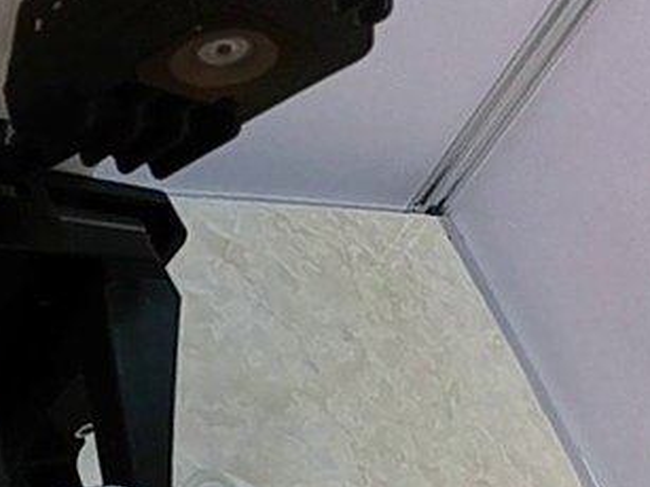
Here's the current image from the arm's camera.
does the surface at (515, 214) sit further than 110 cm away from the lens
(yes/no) no
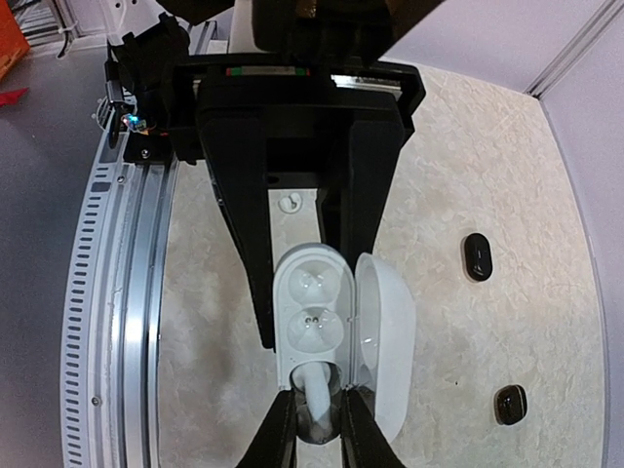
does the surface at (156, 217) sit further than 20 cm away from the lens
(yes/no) yes
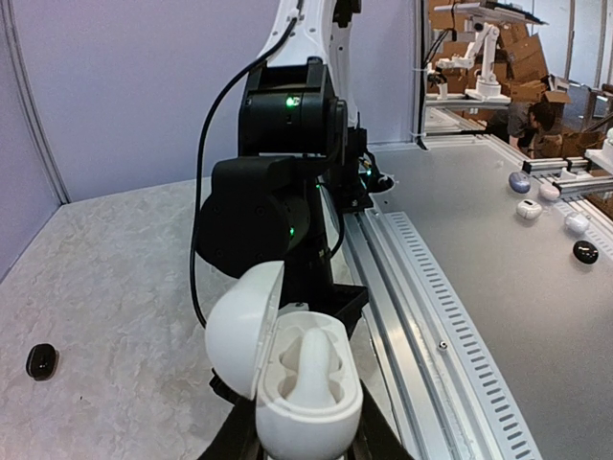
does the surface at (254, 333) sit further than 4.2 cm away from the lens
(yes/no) yes
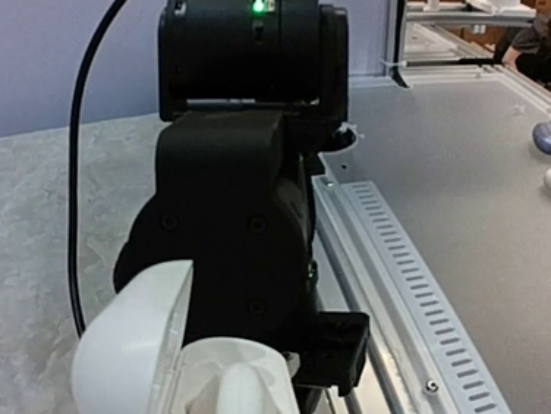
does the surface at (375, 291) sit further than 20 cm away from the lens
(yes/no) yes
